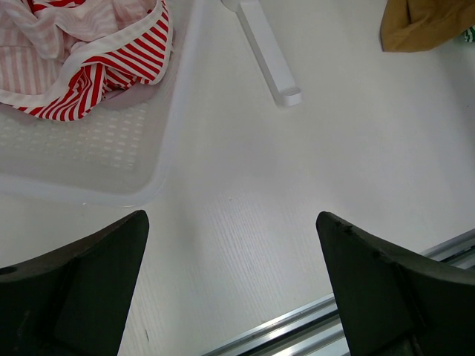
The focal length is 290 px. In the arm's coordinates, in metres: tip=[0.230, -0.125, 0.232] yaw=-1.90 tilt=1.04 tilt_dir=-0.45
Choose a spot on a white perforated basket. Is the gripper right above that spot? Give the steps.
White perforated basket: at (107, 159)
Going straight down, the gripper lands at: (200, 224)
Offset right in the picture ≈ -0.115 m
Offset up in the picture ≈ 0.077 m
Picture right, in the arm's axes = (cos(yaw), sin(yaw)) = (cos(-1.90), sin(-1.90)) = (-0.323, -0.946)
Picture up, in the arm's axes = (-sin(yaw), cos(yaw)) = (0.946, -0.323)
Move = offset right * picture right + offset up * picture up = -0.115 * (-0.323, -0.946) + 0.077 * (0.946, -0.323) = (0.110, 0.084) m
Target = tip + move = (0.230, -0.125) + (0.110, 0.084) = (0.340, -0.041) m
Length of the move = sqrt(0.110^2 + 0.084^2) = 0.138 m
Lined up (within 0.02 m)? 0.138 >= 0.02, so no
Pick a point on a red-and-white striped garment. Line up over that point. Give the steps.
Red-and-white striped garment: at (70, 51)
Going straight down, the gripper lands at: (200, 224)
Offset right in the picture ≈ -0.129 m
Offset up in the picture ≈ 0.149 m
Picture right, in the arm's axes = (cos(yaw), sin(yaw)) = (cos(-1.90), sin(-1.90)) = (-0.323, -0.946)
Picture up, in the arm's axes = (-sin(yaw), cos(yaw)) = (0.946, -0.323)
Move = offset right * picture right + offset up * picture up = -0.129 * (-0.323, -0.946) + 0.149 * (0.946, -0.323) = (0.183, 0.074) m
Target = tip + move = (0.230, -0.125) + (0.183, 0.074) = (0.413, -0.051) m
Length of the move = sqrt(0.183^2 + 0.074^2) = 0.197 m
Lined up to begin with (within 0.02 m)? 0.197 >= 0.02, so no
